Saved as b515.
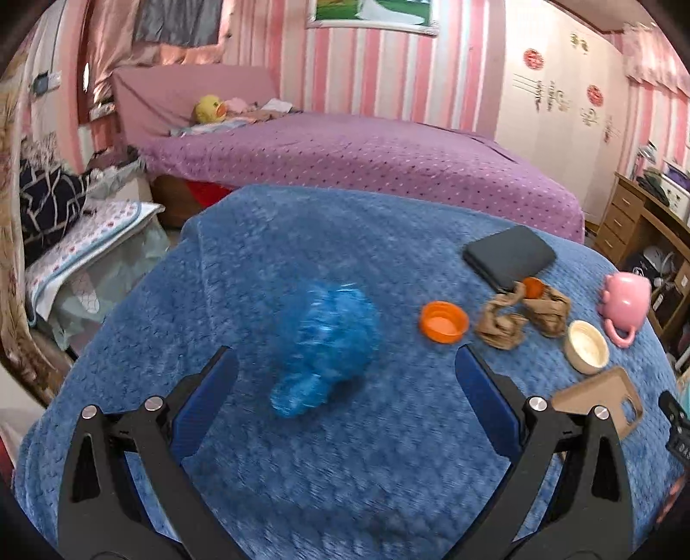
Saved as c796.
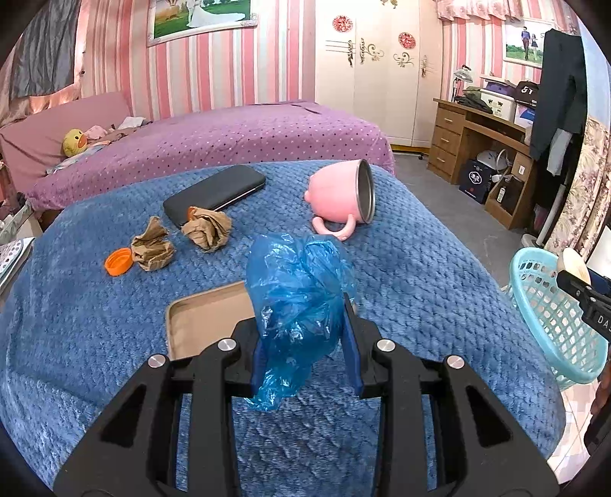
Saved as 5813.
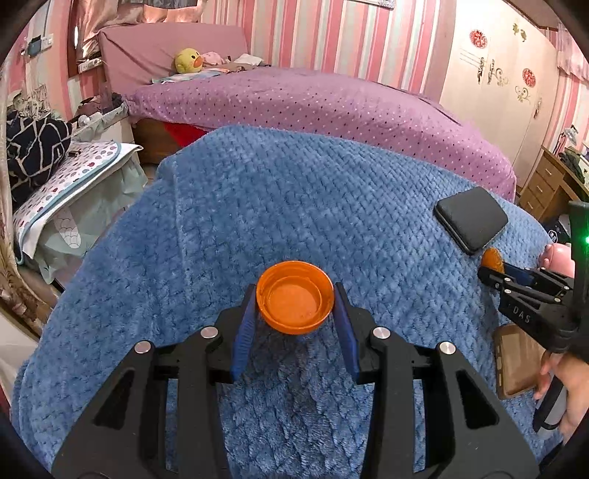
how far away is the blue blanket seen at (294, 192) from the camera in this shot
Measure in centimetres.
23.8
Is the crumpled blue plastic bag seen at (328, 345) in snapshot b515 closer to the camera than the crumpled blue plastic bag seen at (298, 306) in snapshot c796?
No
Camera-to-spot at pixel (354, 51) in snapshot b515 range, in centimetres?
202.1
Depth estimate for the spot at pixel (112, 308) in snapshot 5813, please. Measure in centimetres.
12.3
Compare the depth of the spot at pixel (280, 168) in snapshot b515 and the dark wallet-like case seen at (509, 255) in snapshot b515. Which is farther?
spot at pixel (280, 168) in snapshot b515
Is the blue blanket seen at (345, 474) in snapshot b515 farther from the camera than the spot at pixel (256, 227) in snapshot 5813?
No
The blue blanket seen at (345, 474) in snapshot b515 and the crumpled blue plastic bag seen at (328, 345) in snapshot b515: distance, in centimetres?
7.9
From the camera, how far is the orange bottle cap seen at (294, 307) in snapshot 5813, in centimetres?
11.2
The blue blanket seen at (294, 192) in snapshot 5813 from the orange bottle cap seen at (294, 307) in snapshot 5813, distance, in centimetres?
15.0
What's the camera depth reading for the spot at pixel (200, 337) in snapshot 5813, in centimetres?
6.9
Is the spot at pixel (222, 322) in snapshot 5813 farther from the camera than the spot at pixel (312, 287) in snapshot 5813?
No
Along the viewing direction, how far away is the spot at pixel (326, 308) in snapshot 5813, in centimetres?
11.0
